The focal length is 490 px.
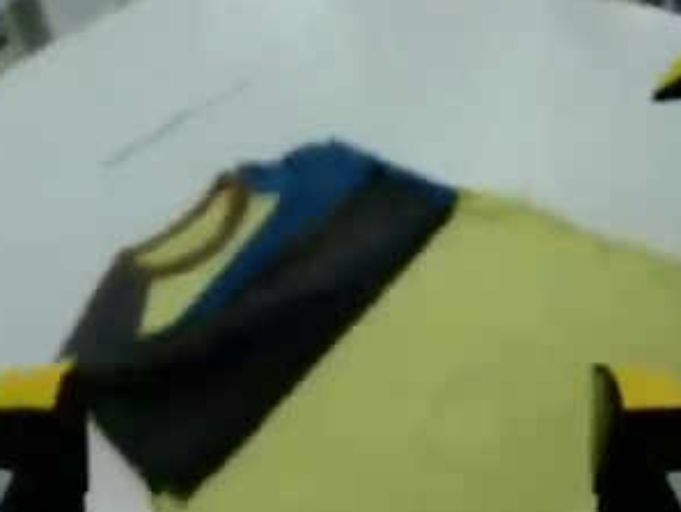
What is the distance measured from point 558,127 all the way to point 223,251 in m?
0.35

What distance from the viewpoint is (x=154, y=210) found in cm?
44.5

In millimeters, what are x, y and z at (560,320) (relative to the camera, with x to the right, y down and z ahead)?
(148, 48, 308)

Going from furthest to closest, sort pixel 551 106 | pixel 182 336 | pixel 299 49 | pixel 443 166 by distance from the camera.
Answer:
pixel 299 49 → pixel 551 106 → pixel 443 166 → pixel 182 336

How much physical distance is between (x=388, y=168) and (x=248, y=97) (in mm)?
240

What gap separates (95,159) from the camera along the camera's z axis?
523mm

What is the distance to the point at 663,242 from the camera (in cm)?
33.4

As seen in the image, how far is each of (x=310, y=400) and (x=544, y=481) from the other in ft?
0.49

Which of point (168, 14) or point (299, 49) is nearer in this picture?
point (299, 49)

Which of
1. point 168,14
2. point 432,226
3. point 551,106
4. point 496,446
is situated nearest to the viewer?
point 496,446

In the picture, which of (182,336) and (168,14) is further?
(168,14)

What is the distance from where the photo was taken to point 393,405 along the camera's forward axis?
29.0 centimetres

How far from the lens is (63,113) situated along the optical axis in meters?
0.62

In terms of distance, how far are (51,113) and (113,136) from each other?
18.4 centimetres

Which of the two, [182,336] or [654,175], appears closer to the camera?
[182,336]

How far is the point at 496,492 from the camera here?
0.24 m

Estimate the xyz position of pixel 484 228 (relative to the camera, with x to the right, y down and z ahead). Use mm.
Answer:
(114, -20, 376)

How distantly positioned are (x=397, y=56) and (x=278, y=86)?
160mm

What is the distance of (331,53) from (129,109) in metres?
0.29

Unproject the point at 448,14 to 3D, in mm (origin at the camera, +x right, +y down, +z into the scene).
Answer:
(168, -363, 669)

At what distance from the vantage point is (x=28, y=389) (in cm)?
8.4

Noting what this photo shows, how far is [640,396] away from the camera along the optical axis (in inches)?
3.55

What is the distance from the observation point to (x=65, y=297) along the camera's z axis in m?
0.38
